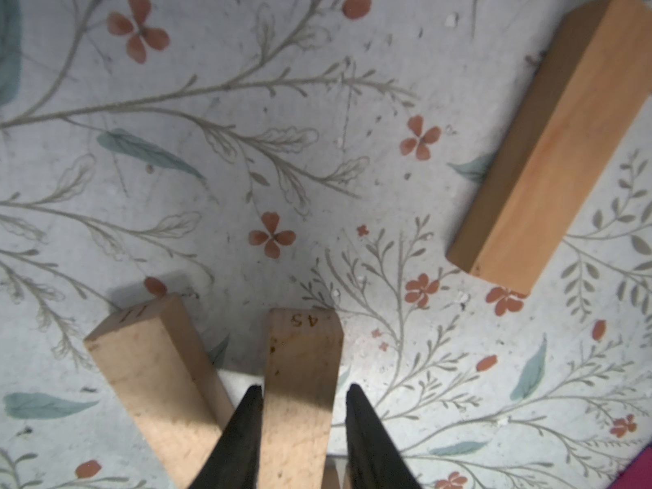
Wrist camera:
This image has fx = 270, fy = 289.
<question>If a robot that mixes up left and right were told to grab the one on the right in this view, which of the plain tan wooden bar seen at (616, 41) or the slanted tan block seen at (306, 333) would it grab?</question>
<answer>the slanted tan block</answer>
<question>If the slanted tan block seen at (306, 333) were nudged slightly to the right in the image, would the gap between it and the plain tan wooden bar in the photo shrink?</question>
<answer>yes</answer>
